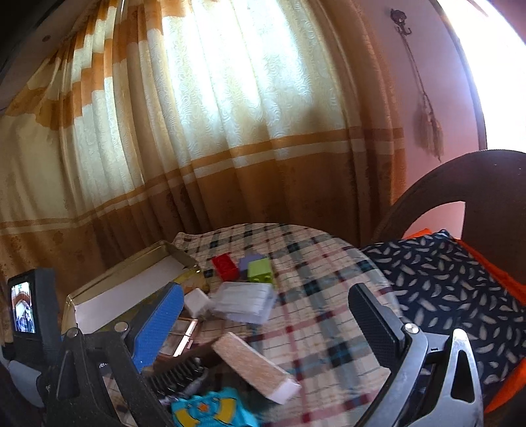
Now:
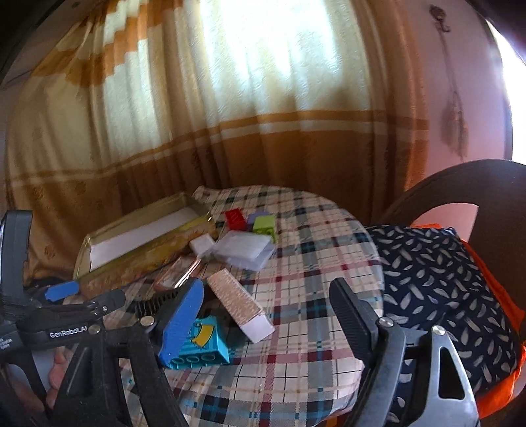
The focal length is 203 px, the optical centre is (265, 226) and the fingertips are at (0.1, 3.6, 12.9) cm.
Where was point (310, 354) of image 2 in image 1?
[346, 404]
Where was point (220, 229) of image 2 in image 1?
[210, 280]
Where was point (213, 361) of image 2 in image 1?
out of view
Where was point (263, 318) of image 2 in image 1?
[289, 381]
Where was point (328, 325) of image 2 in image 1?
[357, 370]
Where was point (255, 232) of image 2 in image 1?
[252, 281]
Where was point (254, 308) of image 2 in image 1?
[278, 375]
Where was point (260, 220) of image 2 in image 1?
[254, 266]
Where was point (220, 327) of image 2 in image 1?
[240, 397]
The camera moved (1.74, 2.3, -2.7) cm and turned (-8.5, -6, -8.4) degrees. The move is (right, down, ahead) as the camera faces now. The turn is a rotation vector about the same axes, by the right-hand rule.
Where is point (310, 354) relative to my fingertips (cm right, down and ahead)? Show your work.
Same point in image 1: (346, 404)
Lens distortion: too large to triangulate
Depth ≈ 14.5 cm
Right of the camera ≈ 3.9 cm
Down from the camera ≈ 11.0 cm
From the fingertips = (right, down, depth) - fingertips = (3.9, 11.0, 14.5) - (0.1, 3.6, 12.9) = (3.8, 7.4, 1.6) cm
Between the fingers? no
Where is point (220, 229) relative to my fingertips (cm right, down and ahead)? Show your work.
Same point in image 1: (210, 280)
Lens distortion: too large to triangulate
Depth ≈ 38.0 cm
Right of the camera ≈ -8.6 cm
Down from the camera ≈ 0.6 cm
From the fingertips = (right, down, depth) - fingertips = (-8.6, 0.6, 38.0) - (0.1, 3.6, 12.9) = (-8.7, -3.0, 25.1) cm
Between the fingers? no
